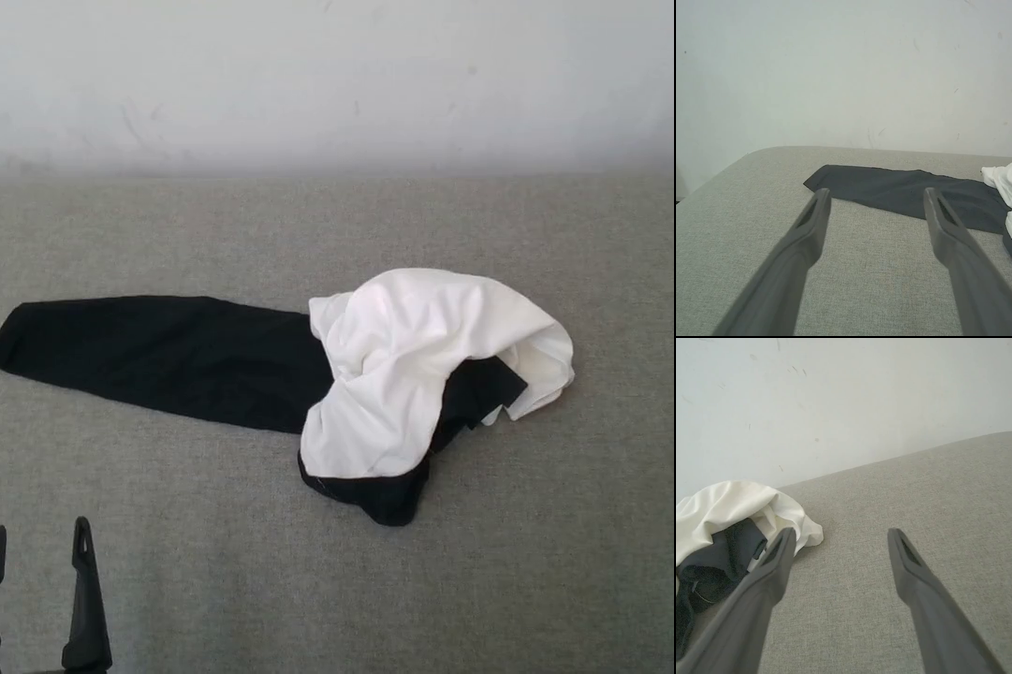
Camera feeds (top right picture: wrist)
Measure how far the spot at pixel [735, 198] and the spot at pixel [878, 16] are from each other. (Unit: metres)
Best guess: 0.505 metres.
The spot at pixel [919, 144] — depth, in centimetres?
66.8 centimetres, roughly.
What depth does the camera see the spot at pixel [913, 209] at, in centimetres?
The spot at pixel [913, 209] sits about 30.9 centimetres away.
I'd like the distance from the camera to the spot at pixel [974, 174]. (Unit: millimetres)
380 millimetres from the camera.
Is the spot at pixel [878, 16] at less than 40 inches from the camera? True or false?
True.
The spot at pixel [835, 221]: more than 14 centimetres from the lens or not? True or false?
True.
